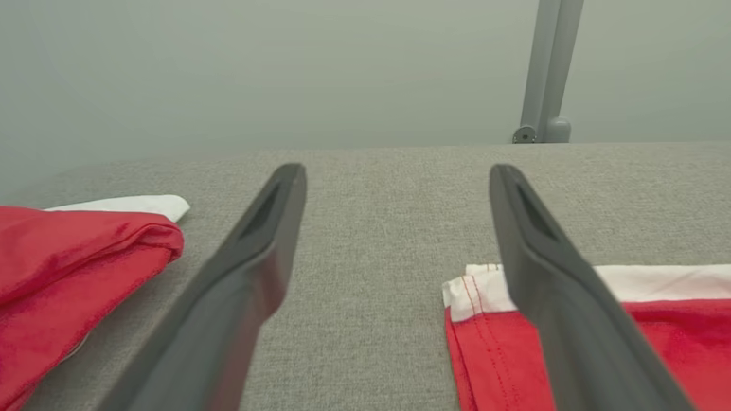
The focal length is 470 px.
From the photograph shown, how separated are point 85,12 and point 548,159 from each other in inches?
24.25

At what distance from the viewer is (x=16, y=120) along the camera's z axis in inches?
27.51

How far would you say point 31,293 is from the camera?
0.222m

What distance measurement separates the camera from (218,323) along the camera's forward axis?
0.234 ft

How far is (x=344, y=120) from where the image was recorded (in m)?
0.705

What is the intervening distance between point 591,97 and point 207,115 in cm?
59.2

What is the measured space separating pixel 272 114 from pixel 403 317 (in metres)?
0.514

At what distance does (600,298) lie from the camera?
7.0 cm

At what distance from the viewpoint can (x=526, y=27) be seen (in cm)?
62.3

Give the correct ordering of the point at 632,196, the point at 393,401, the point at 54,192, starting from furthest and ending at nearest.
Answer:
the point at 54,192 → the point at 632,196 → the point at 393,401

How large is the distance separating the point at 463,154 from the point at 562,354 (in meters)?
0.345

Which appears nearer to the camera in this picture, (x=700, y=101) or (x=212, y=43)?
(x=212, y=43)

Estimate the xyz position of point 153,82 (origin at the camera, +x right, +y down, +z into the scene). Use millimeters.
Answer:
(-306, -179, 666)

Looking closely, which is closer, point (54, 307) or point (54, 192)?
point (54, 307)

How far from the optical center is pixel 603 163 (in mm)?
380

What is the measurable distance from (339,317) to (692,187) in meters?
0.288

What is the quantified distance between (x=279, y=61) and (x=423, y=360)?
0.525 m

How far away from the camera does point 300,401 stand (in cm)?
21.8

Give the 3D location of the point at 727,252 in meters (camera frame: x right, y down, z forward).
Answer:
(0.224, 0.029, 0.279)

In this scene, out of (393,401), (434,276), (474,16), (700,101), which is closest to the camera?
(393,401)

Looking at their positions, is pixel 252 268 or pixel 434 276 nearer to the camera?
pixel 252 268

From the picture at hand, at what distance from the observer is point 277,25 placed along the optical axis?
61.7 cm

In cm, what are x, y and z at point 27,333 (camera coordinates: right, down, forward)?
(-14.6, 5.5, 21.0)
